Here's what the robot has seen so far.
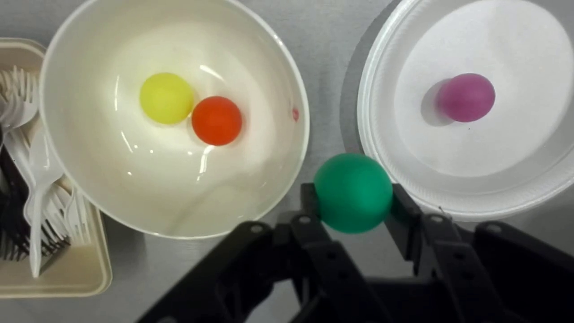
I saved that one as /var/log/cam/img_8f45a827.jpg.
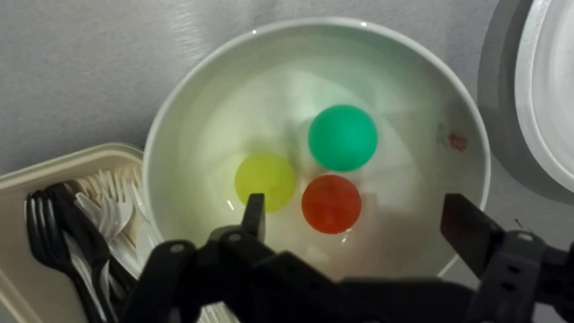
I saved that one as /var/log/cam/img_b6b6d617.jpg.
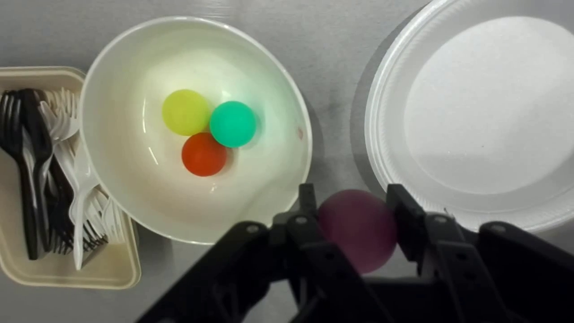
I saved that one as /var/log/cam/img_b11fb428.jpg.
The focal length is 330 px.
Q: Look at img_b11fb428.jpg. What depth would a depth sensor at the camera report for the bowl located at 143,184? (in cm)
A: 28.8 centimeters
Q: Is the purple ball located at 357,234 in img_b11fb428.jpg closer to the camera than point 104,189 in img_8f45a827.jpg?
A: Yes
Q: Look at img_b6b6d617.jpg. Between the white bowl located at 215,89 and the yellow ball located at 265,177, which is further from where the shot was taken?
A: The yellow ball
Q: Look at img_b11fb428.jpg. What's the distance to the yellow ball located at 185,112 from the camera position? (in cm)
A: 27.7 centimeters
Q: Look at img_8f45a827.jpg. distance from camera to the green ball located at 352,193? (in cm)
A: 15.0 centimeters
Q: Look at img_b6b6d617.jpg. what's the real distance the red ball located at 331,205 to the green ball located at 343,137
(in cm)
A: 4.3 centimeters
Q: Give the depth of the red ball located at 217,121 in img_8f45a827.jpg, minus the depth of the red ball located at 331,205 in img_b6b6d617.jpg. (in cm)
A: 4.6 centimeters
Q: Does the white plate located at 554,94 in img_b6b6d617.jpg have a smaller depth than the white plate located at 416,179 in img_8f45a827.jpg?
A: Yes
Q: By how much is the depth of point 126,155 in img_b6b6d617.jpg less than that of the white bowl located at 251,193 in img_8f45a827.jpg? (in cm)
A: 7.4 centimeters
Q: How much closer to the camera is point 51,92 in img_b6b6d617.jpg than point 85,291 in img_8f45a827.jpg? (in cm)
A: 6.8 centimeters
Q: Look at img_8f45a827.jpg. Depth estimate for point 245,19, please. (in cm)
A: 20.4 centimeters
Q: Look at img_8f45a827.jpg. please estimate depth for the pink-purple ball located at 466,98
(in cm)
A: 25.3 centimeters
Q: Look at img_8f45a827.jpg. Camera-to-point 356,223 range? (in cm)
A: 15.1 centimeters
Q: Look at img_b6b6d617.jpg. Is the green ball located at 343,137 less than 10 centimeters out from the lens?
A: No
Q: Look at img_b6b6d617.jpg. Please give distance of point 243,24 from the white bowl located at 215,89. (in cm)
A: 5.9 centimeters
